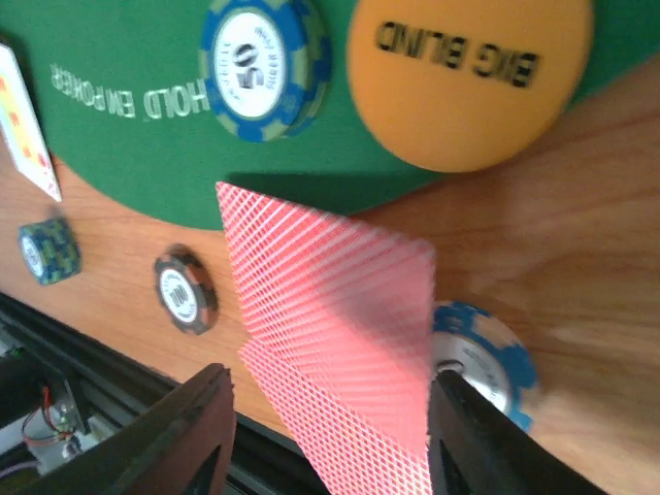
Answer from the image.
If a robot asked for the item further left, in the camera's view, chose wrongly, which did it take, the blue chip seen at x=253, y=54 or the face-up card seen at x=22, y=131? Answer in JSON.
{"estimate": "the blue chip"}
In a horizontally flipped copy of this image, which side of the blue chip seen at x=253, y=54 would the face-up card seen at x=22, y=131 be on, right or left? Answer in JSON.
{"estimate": "right"}
